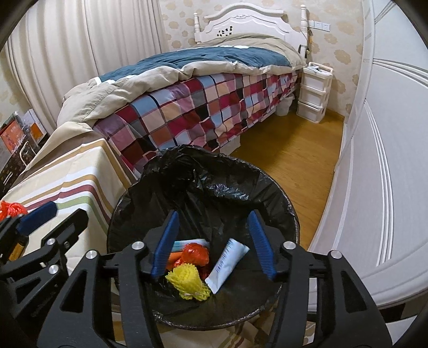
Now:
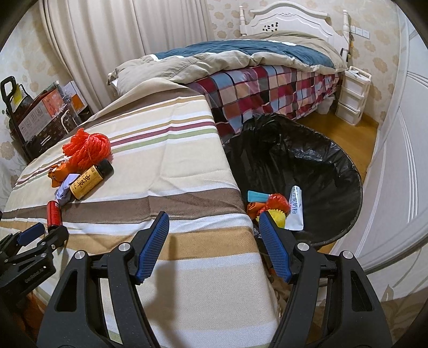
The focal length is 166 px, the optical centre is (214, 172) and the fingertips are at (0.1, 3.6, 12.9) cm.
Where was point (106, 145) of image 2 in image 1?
[20, 214]
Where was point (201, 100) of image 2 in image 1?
[96, 148]
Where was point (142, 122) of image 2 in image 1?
[51, 180]
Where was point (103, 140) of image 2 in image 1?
[18, 210]
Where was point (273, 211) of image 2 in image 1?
[186, 266]
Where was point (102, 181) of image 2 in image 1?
[22, 251]
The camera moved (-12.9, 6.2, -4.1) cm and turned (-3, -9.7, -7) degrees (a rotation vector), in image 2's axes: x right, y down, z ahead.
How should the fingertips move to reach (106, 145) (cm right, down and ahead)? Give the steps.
In image 1: (20, 214)
Lens distortion: too large to triangulate
Depth by eye ≈ 19.7 cm
Right of the camera ≈ -15.5 cm
Down from the camera ≈ -3.9 cm
Offset = (right, down, depth) − fingertips = (-15.5, -3.9, 19.7) − (0.1, 3.6, 12.9) = (-15.6, -7.5, 6.8) cm
Is that point where the fingertips would close? no
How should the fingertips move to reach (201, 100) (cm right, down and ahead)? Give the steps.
In image 1: (96, 148)
Lens distortion: too large to triangulate
Depth by eye ≈ 29.9 cm
Right of the camera ≈ -2.6 cm
Down from the camera ≈ -14.0 cm
Offset = (right, down, depth) − fingertips = (-2.6, -14.0, 29.9) − (0.1, 3.6, 12.9) = (-2.7, -17.6, 17.0) cm
Is that point where the fingertips would close? no
